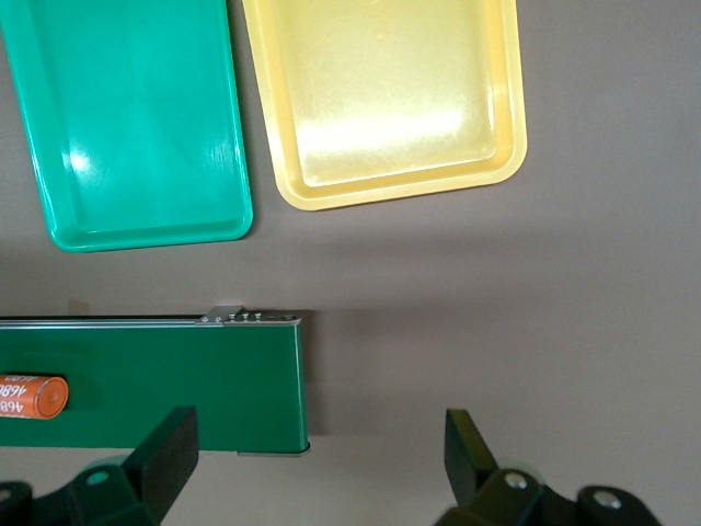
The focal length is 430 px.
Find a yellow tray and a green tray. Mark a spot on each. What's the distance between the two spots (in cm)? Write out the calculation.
Yellow tray: pixel (392, 98), depth ≈ 45.6 cm
Green tray: pixel (125, 84), depth ≈ 47.9 cm
Gap in the image plane ≈ 30.3 cm
Depth gap = 47.9 − 45.6 = 2.3 cm
Total distance = √(gap in the image plane² + depth gap²) = √(30.3² + 2.3²) = 30.4 cm
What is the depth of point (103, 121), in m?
0.490
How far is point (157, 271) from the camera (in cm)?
52.0
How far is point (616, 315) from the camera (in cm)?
47.9
